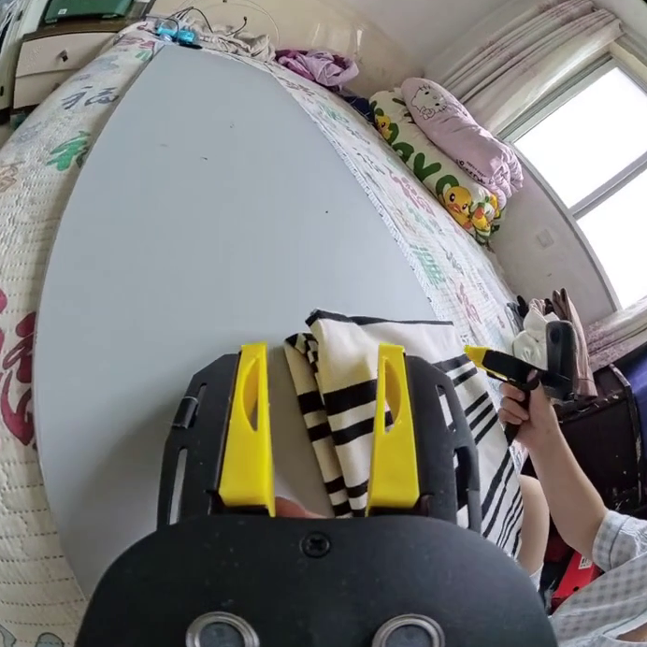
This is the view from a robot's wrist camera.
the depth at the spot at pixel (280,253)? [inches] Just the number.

10.7

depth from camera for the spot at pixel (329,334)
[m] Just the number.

0.192

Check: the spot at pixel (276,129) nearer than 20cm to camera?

No.

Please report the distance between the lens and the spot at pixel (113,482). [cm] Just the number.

9.9

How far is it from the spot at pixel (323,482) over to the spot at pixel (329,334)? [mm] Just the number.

112

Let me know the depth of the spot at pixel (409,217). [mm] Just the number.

656

